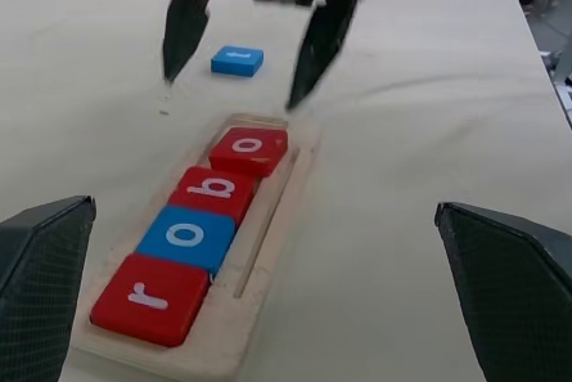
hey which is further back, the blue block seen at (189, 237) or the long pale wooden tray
the blue block
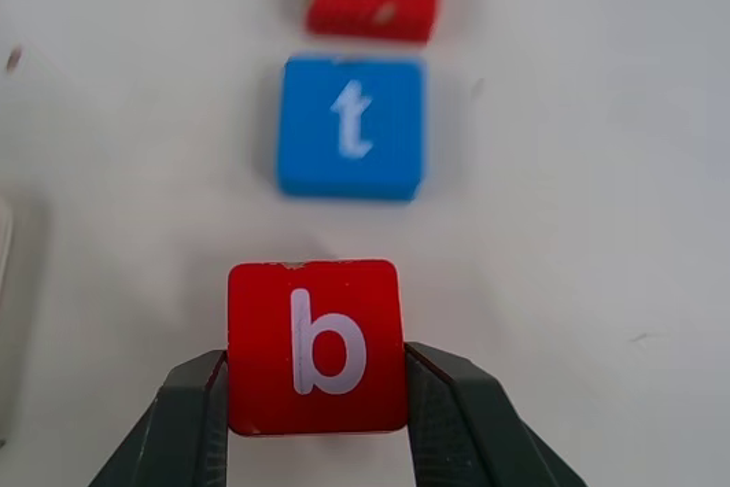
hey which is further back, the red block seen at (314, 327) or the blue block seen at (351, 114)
the blue block
